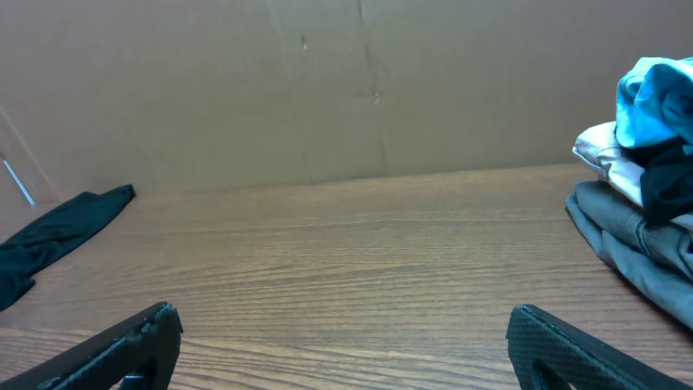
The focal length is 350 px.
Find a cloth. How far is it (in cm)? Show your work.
Location: (655, 87)
Edge pixels: (654, 57), (654, 143)
Apparent span = 143 - 57 = 86 px
True span ≈ 7.4 cm
Distance = focal length · true span / apparent span = 350 · 7.4 / 86 = 30.1 cm
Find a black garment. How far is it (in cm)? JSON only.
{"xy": [59, 232], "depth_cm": 63.6}
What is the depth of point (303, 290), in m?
0.398
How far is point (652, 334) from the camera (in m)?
0.272
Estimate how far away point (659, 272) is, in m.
0.293
